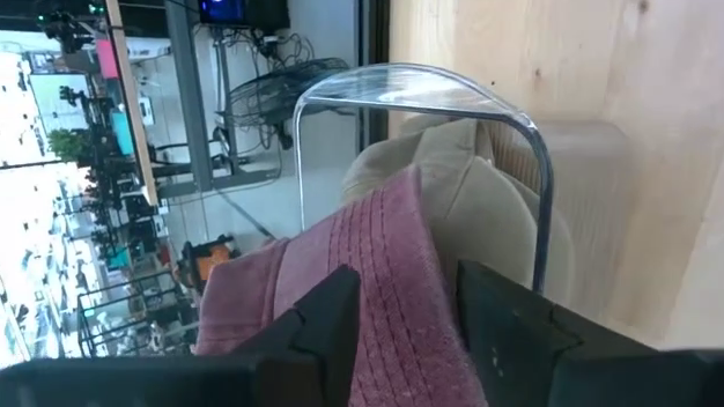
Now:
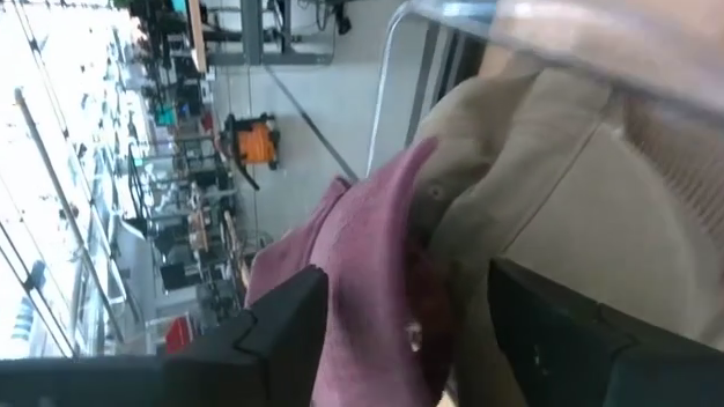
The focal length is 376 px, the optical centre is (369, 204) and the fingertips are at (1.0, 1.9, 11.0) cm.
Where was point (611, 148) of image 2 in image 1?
[485, 173]
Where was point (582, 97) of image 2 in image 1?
[457, 141]
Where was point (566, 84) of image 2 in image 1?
[443, 135]
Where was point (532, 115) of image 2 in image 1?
[425, 160]
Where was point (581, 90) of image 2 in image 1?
[455, 137]
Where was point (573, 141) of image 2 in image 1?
[457, 174]
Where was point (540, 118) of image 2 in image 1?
[431, 161]
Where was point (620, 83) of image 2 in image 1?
[481, 125]
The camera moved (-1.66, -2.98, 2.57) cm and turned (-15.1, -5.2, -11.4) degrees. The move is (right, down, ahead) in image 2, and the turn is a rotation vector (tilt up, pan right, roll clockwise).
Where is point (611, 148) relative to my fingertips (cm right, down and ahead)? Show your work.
Match in image 1: (485, 173)
Lens distortion: small
Corrected for the turn = (485, 173) rotated by (15.1, 5.2, 11.4) degrees = (545, 96)
Disparity in x = 545 - 611 = -66 px
Pixels from centre = 545 - 369 = 176 px
Depth = (focal length × move right - pixels from centre × move ahead) / disparity = (376 × (-1.66) - 176 × 2.57) / (-66) = (-624.16 - 452.32) / (-66) = -1076.48 / (-66) = 16.3 cm
Right of the camera ≈ 10.6 cm
Down from the camera ≈ -2.5 cm
From the fingertips = (right, down, depth) - fingertips = (10.6, -2.5, 16.3) - (1.0, 1.9, 11.0) = (9.6, -4.4, 5.3) cm
Between the fingers? no
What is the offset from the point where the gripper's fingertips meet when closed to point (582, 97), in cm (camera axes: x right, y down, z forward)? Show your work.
Match in image 1: (457, 141)
Lens distortion: small
Corrected for the turn = (457, 141) rotated by (15.1, 5.2, 11.4) degrees = (525, 54)
Disparity in x = 525 - 582 = -57 px
Pixels from centre = 525 - 369 = 156 px
Depth = (focal length × move right - pixels from centre × move ahead) / disparity = (376 × (-1.66) - 156 × 2.57) / (-57) = (-624.16 - 400.92) / (-57) = -1025.08 / (-57) = 18.0 cm
Right of the camera = (x - centre x) × depth / focal length = (582 - 369) × 18.0 / 376 = 10.2 cm
Down from the camera = (y - centre y) × depth / focal length = (97 - 204) × 18.0 / 376 = -5.1 cm
From the fingertips = (right, down, depth) - fingertips = (10.2, -5.1, 18.0) - (1.0, 1.9, 11.0) = (9.2, -7.0, 7.0) cm
Between the fingers? no
